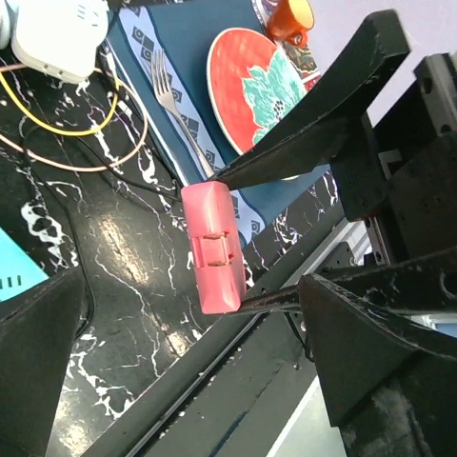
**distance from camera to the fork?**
roughly 0.430 m

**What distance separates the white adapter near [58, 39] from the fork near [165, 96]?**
roughly 0.146 m

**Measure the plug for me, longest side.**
roughly 0.062 m

